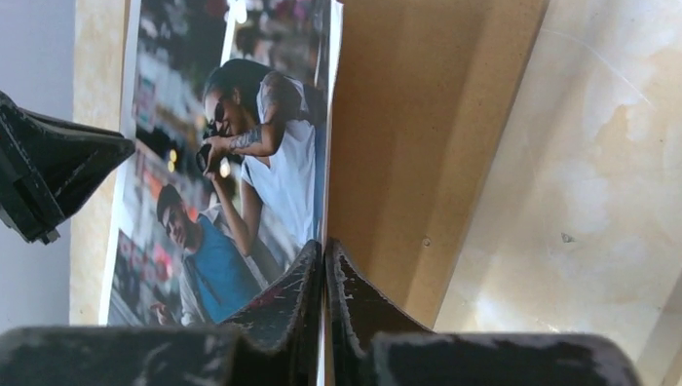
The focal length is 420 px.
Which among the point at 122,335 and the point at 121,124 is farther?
the point at 121,124

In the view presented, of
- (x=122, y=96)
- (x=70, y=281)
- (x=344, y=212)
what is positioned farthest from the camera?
(x=70, y=281)

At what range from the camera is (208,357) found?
0.032m

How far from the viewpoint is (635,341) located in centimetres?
13.5

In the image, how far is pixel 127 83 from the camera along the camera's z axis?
330 millimetres

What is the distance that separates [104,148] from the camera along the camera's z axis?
0.965 feet

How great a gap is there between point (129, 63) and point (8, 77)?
0.189 m

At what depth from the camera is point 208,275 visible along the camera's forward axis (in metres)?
0.284

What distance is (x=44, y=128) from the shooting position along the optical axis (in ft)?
0.786

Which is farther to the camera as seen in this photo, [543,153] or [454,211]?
[454,211]

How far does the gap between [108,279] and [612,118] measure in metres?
0.417

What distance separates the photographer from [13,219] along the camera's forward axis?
0.774ft

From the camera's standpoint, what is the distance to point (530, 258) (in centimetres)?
15.3

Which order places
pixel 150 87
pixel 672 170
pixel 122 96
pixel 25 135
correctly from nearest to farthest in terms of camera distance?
pixel 672 170 → pixel 25 135 → pixel 150 87 → pixel 122 96

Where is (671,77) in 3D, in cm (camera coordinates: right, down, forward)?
(9.6, -3.4, 12.2)

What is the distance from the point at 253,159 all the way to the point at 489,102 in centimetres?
13.5

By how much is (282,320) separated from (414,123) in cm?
11.7

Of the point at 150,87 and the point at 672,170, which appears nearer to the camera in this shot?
the point at 672,170

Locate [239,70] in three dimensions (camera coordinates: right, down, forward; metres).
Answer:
(-0.058, -0.070, 0.238)

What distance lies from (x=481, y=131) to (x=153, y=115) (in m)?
0.246

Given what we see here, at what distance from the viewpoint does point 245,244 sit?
0.254 meters

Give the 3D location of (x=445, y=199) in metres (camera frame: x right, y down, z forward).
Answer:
(0.042, 0.003, 0.170)

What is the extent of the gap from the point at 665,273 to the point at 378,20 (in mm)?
139
